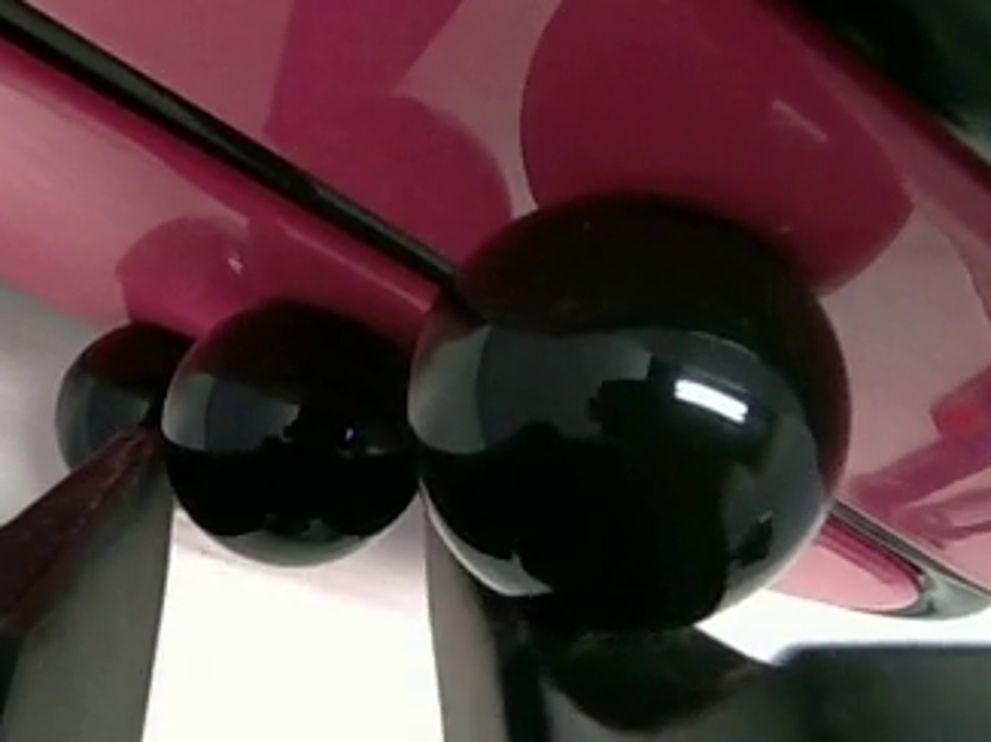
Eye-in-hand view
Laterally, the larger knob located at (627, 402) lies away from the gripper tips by 0.026 m right.
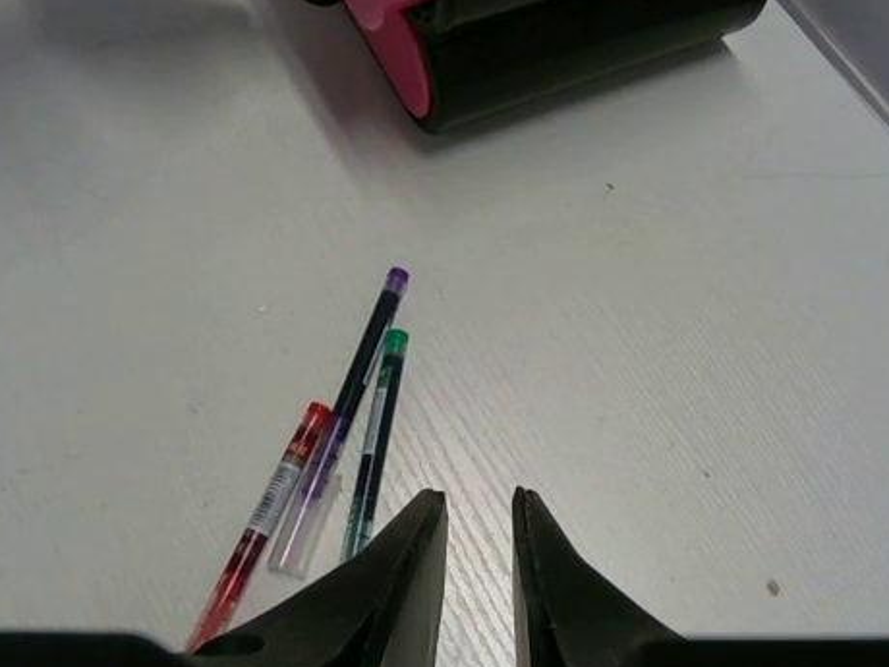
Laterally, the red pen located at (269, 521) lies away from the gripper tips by 0.089 m left.
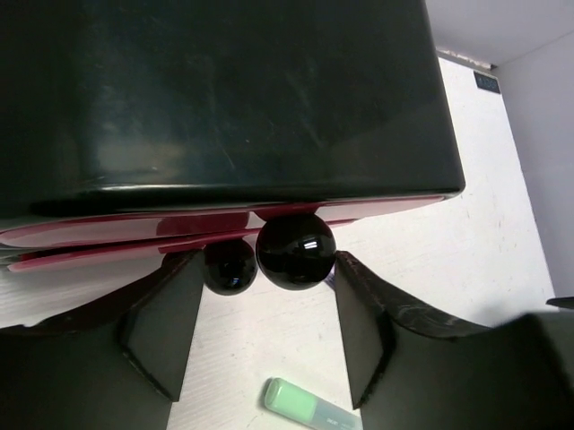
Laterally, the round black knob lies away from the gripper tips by 0.011 m right.
